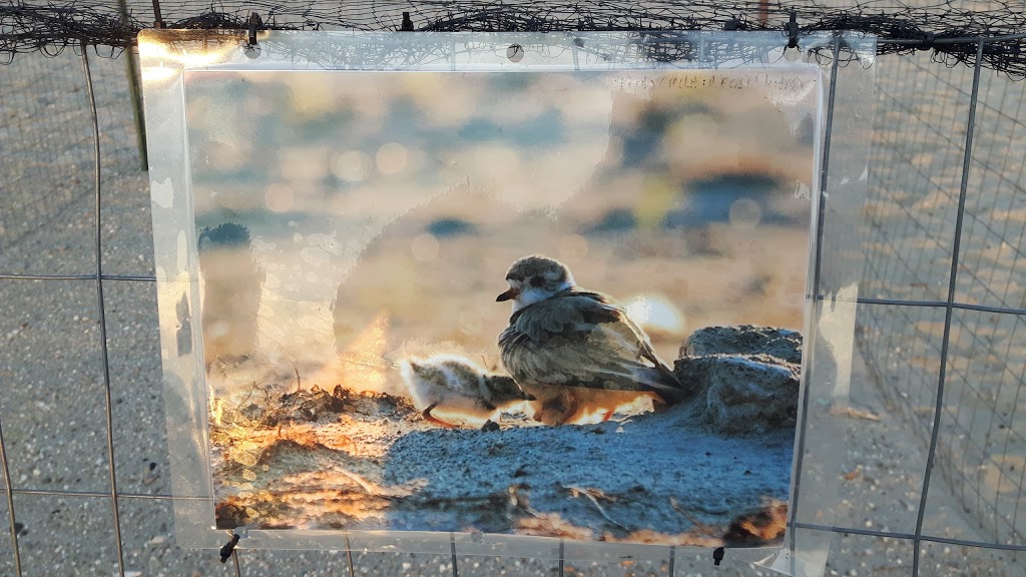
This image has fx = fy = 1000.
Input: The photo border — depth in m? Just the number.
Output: 0.447
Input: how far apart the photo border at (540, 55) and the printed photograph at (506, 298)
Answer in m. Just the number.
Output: 0.112
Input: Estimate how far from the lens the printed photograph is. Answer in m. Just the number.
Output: 0.469
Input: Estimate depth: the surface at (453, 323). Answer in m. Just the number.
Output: 0.472
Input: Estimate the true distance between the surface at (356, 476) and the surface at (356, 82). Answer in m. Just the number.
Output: 0.190
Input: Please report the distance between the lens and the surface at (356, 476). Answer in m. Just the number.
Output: 0.493
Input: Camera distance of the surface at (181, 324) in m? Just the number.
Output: 0.479
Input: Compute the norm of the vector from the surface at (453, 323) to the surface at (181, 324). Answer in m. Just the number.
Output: 0.131
